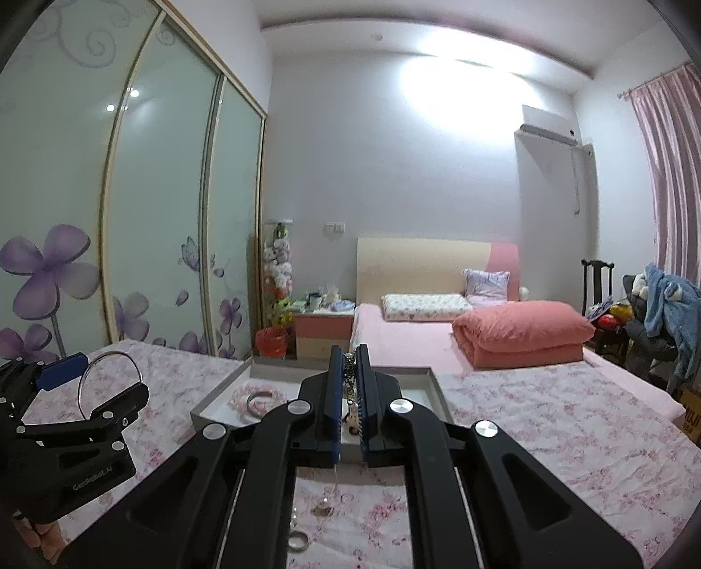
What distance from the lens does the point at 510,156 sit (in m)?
2.114

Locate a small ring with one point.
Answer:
[300, 540]

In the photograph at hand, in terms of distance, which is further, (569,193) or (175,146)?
(569,193)

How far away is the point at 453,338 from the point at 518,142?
211.0 cm

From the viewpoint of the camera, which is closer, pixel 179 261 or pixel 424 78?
pixel 179 261

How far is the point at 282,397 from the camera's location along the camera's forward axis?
38.1 cm

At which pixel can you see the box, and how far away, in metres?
[216,398], 0.344 metres

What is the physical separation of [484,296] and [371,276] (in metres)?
0.954

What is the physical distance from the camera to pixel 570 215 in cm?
212.1

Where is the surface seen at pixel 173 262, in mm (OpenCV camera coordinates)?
(-947, -117, 1253)

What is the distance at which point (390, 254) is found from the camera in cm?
224.3

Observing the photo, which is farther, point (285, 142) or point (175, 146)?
point (285, 142)

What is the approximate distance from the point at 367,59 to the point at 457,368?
9.313 ft

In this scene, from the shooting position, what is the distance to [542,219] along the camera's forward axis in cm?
215.6

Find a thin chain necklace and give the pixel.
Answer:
[350,373]

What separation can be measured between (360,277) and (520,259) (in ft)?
4.969

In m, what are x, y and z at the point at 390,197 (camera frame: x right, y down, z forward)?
(0.338, -0.743, 2.248)

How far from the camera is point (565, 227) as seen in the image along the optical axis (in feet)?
7.021

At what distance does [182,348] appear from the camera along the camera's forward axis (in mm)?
1314

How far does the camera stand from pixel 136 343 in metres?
0.542
